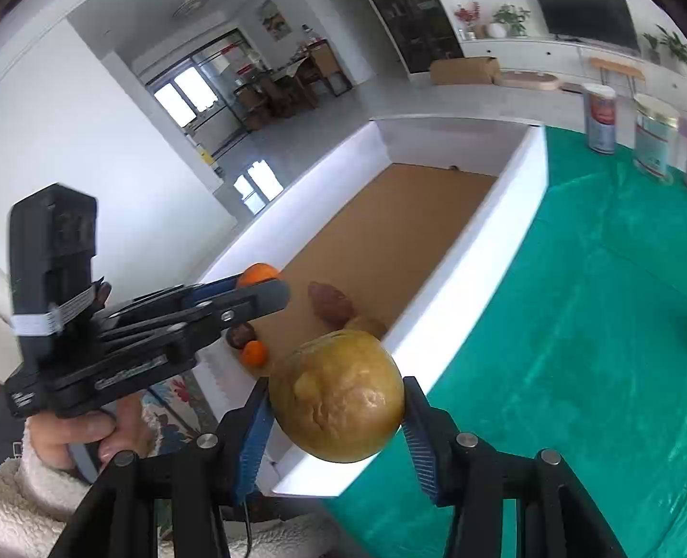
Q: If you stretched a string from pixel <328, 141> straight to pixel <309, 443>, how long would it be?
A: Roughly 268.7 cm in a straight line.
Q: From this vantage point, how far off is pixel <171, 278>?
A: 185.3 cm, roughly.
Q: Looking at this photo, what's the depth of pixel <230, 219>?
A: The depth is 203.3 cm.
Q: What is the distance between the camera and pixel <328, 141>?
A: It's roughly 244.7 cm from the lens.
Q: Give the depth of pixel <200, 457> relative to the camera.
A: It's roughly 6.1 cm from the lens.
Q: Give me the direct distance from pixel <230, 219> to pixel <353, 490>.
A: 209.9 cm
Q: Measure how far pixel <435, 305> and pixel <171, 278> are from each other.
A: Estimated: 209.7 cm.
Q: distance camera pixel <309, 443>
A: Pixel <309, 443> sits about 9.3 cm away.
